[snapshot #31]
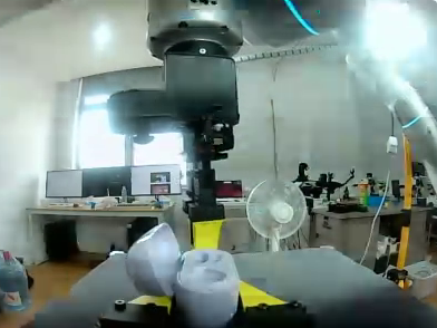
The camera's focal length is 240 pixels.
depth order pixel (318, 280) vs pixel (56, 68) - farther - pixel (56, 68)
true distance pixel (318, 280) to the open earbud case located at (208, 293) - 0.45 m
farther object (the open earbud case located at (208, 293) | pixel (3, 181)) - pixel (3, 181)
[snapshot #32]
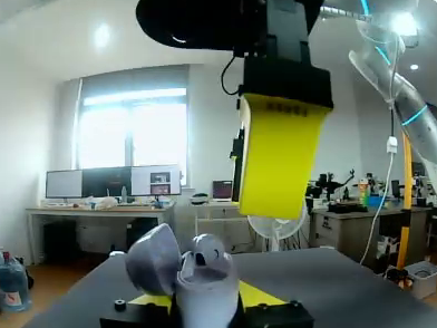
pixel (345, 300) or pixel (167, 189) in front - pixel (345, 300)
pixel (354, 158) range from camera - 2.81 m
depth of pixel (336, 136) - 2.85 m
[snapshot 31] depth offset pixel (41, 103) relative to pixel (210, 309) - 2.31 m
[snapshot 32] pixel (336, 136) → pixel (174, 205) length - 2.23 m
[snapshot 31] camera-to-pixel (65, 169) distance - 2.49 m
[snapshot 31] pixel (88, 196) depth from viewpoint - 2.43 m
